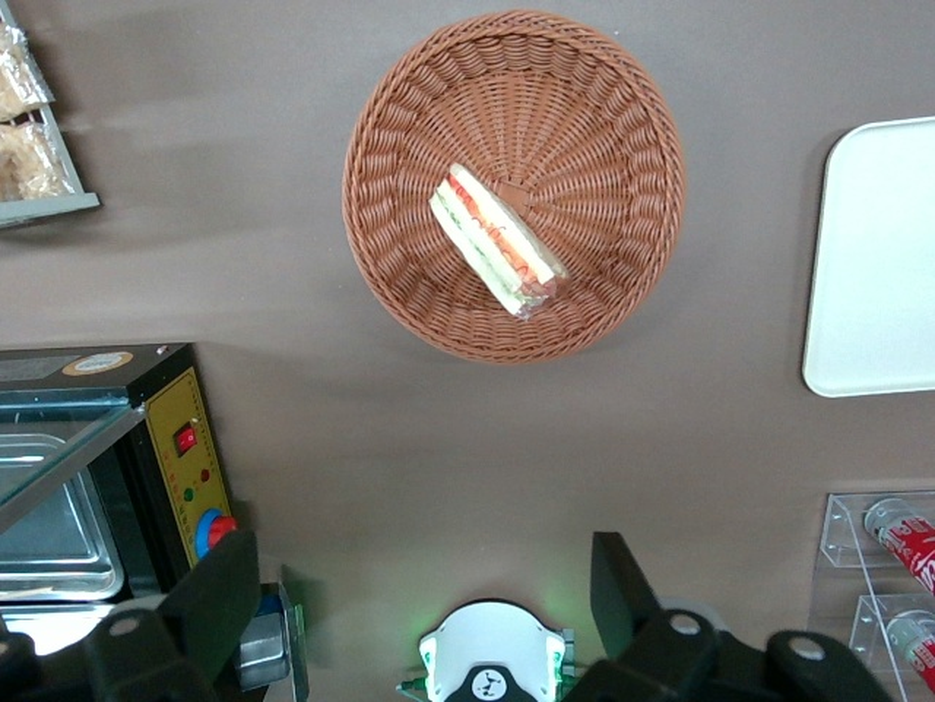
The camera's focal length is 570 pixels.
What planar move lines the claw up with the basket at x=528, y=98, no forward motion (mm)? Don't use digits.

Right by sixty-four millimetres, up by two hundred twenty-one millimetres

